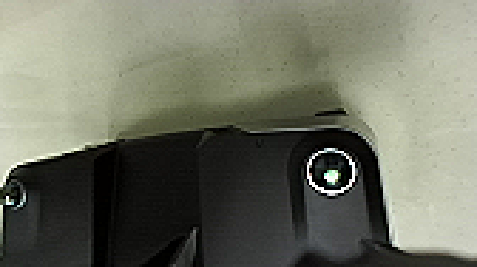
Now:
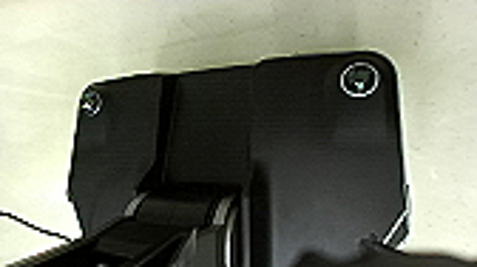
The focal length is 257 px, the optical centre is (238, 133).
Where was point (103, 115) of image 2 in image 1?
[29, 208]
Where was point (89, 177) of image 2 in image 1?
out of view
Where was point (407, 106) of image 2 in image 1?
[397, 149]
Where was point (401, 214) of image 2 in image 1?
out of view
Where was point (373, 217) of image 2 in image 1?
out of view
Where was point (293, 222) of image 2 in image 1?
out of view
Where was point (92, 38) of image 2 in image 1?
[37, 84]
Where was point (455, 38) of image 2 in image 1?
[446, 65]
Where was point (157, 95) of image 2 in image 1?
[88, 183]
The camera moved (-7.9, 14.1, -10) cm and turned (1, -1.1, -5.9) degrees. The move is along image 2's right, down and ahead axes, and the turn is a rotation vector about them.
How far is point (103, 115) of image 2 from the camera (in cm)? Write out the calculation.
In image 1: (29, 208)
Lens distortion: small
With the camera's turn undone = (29, 208) rotated by (-1, 1.1, 5.9) degrees = (29, 190)
Shift in y = 190 - 115 = 75 px
Pixels from centre = 190 - 133 = 57 px
Depth = (focal length * move down - pixels from centre * move ahead) / shift = (257 * 14.1 - 57 * (-10)) / 75 = (3623.7 - (-570)) / 75 = 4193.7 / 75 = 55.9 cm
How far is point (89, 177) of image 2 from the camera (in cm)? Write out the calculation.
In image 1: out of view, so can't triangulate
Depth by eye: about 54.2 cm
